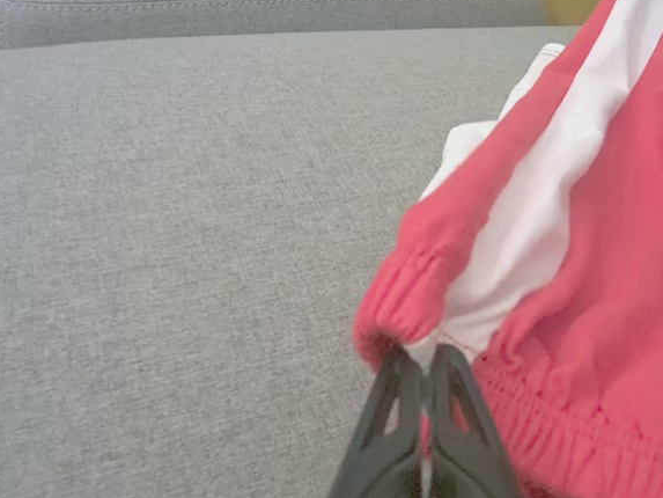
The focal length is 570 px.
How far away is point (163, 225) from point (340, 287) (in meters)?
0.069

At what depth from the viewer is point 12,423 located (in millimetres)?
159

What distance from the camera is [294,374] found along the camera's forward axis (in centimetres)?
17.1

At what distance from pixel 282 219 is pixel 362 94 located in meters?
0.108

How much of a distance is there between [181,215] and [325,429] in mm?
102

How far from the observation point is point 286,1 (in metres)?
0.522

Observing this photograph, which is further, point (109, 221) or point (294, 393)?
point (109, 221)

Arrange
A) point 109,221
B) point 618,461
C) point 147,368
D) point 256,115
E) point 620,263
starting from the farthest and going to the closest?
1. point 256,115
2. point 109,221
3. point 147,368
4. point 620,263
5. point 618,461

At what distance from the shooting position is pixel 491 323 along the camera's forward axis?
0.122 metres

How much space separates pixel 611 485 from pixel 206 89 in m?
0.258

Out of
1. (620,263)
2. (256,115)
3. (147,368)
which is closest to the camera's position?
(620,263)

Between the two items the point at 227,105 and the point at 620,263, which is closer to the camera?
the point at 620,263

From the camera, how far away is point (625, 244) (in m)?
0.159

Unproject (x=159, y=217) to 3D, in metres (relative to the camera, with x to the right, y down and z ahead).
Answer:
(-0.062, -0.011, 0.221)

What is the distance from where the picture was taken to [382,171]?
245 mm

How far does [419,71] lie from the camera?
0.326 m

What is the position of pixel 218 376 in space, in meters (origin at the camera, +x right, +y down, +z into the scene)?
(-0.033, 0.038, 0.171)

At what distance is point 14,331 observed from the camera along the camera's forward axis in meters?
0.181

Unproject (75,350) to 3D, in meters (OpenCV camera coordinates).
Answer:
(-0.074, 0.030, 0.177)

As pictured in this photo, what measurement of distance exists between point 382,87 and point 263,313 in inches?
6.51

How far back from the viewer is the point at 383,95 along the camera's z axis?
297 millimetres

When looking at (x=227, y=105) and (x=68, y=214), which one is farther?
(x=227, y=105)

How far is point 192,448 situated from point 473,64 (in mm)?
274
